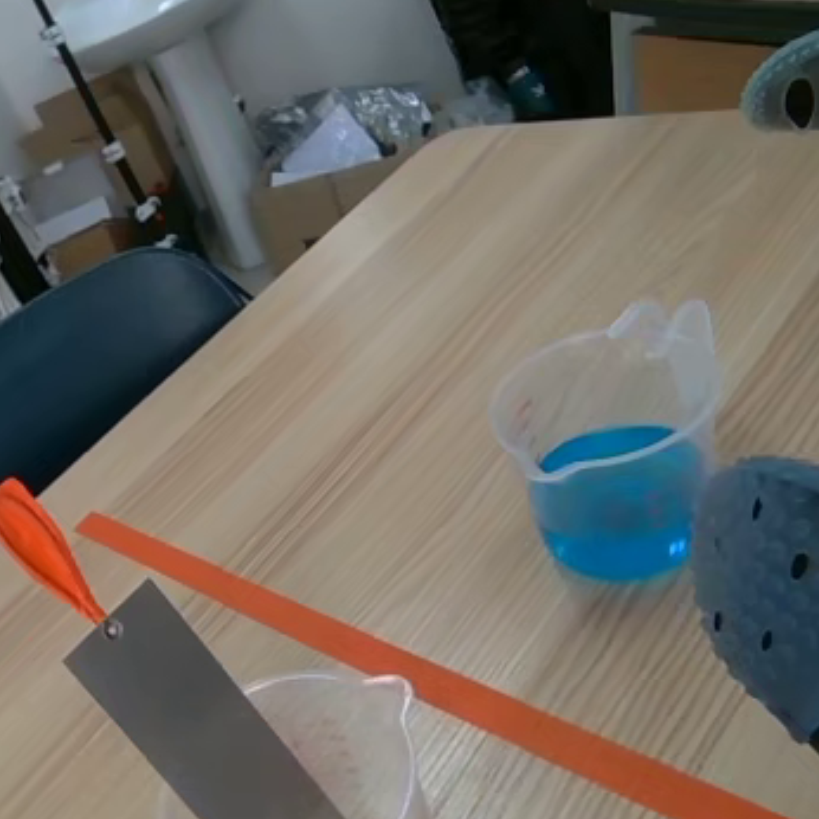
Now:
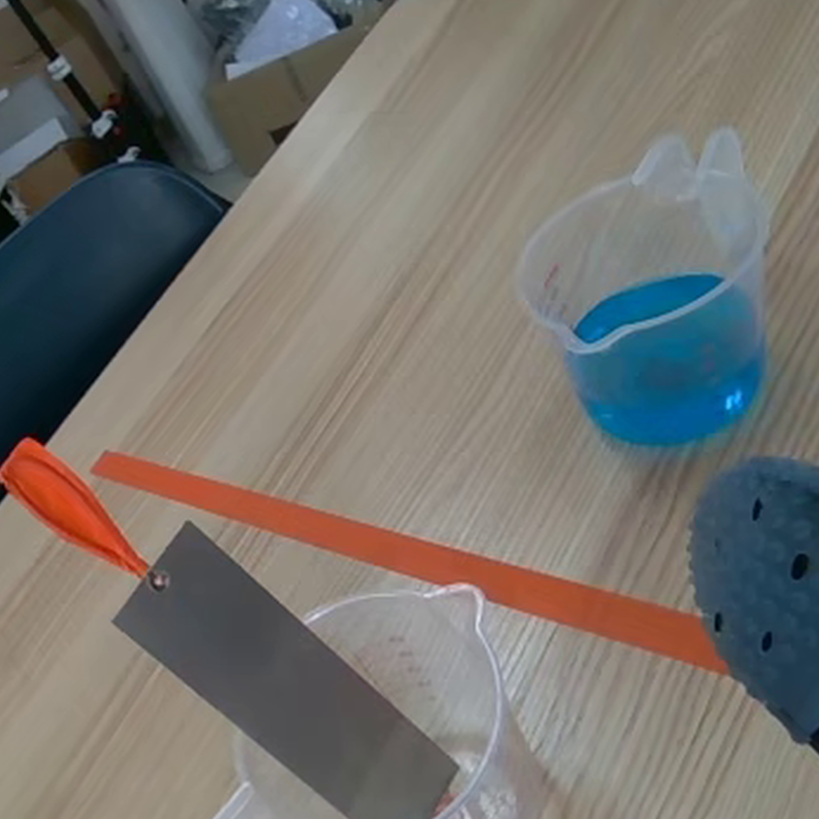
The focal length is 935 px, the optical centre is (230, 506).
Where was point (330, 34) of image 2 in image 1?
[374, 159]
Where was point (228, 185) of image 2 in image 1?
[255, 282]
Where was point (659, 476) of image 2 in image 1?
[602, 608]
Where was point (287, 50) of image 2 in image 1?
[331, 168]
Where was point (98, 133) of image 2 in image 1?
[140, 217]
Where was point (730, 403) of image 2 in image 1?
[674, 549]
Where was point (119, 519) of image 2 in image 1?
[88, 570]
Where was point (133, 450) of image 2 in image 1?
[119, 515]
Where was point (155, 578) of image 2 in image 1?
[109, 627]
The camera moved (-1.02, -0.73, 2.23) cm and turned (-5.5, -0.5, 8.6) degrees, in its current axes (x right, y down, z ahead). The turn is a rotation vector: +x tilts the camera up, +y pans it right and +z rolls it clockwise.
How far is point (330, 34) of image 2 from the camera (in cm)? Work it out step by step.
In image 1: (374, 159)
Lens distortion: small
Corrected for the turn = (374, 159) rotated by (5.5, 0.5, -8.6) degrees = (326, 33)
Disparity in x = 326 - 330 = -4 px, too small to triangulate
Depth ≈ 229.0 cm
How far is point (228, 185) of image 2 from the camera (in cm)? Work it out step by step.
In image 1: (255, 282)
Lens distortion: small
Corrected for the turn = (255, 282) rotated by (5.5, 0.5, -8.6) degrees = (222, 183)
Disparity in x = 222 - 228 = -6 px, too small to triangulate
Depth ≈ 263.0 cm
